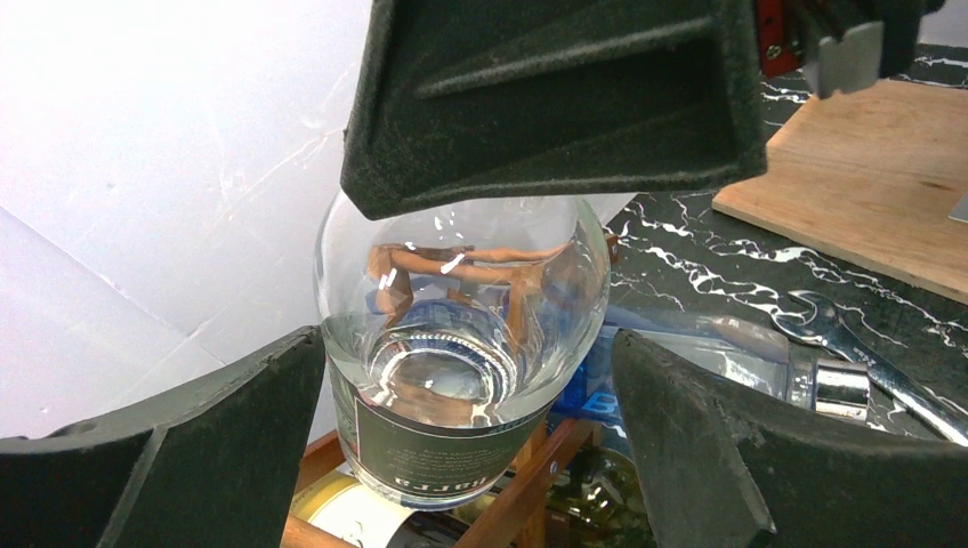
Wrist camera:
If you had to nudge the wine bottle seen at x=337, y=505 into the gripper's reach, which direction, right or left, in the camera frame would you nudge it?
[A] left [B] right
B
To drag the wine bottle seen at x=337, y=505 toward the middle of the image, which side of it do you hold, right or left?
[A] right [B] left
A
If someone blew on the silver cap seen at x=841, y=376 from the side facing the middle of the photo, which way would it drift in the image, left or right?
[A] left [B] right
B
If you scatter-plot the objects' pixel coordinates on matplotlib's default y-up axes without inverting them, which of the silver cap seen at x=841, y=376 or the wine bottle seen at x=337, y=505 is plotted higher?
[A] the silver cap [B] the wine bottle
B
